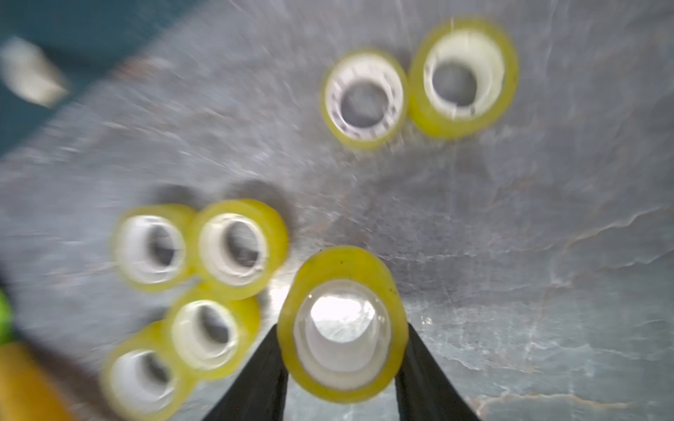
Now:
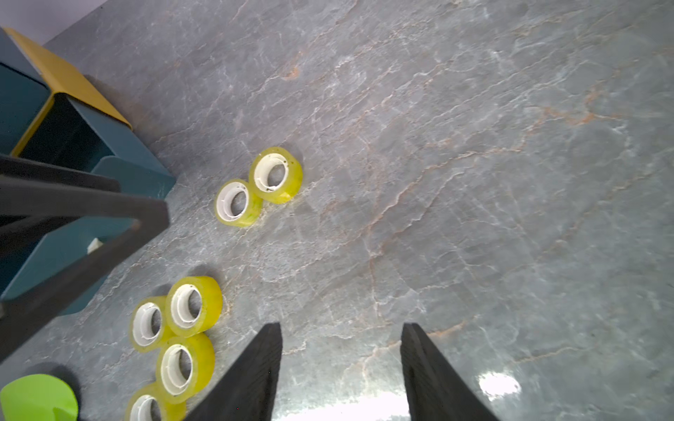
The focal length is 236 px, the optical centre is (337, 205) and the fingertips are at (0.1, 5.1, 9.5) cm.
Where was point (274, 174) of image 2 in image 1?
[438, 76]
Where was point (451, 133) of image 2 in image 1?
out of view
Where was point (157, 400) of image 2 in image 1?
[167, 362]
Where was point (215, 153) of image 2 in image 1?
out of view
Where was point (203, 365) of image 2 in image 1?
[248, 339]
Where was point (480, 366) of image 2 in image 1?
out of view
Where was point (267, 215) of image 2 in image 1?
[403, 147]
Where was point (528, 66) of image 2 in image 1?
out of view
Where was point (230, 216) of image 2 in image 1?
[344, 123]
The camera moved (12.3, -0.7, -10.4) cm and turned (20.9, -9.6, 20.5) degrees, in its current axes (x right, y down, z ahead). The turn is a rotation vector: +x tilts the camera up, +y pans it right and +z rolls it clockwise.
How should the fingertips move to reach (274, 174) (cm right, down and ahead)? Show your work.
In image 1: (438, 76)
Lens distortion: small
Without the rotation = (438, 76) rotated by (-20.9, 9.6, -20.5) degrees = (434, 136)
Shift in x = 434 - 274 = 160 px
Pixels from centre = 434 - 337 = 97 px
Depth = (focal length × move right - pixels from centre × move ahead) / shift = (236 × 12.3 - 97 × (-10.4)) / 160 = (2902.8 - (-1008.8)) / 160 = 3911.6 / 160 = 24.4 cm
Right of the camera ≈ -6.5 cm
Down from the camera ≈ -2.9 cm
Offset = (right, down, depth) - fingertips = (-6.5, -2.9, 24.4) - (0.1, 5.1, 9.5) = (-6.6, -8.0, 14.9) cm
Is that point where the fingertips would close? no
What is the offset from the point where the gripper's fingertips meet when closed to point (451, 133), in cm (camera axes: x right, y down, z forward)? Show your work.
In image 1: out of view, so can't triangulate
Depth by eye ≈ 20.1 cm
Right of the camera ≈ 9.7 cm
Down from the camera ≈ -5.7 cm
Offset = (right, down, depth) - fingertips = (9.7, -5.7, 20.1) - (0.1, 5.1, 9.5) = (9.6, -10.8, 10.6) cm
Is that point where the fingertips would close? no
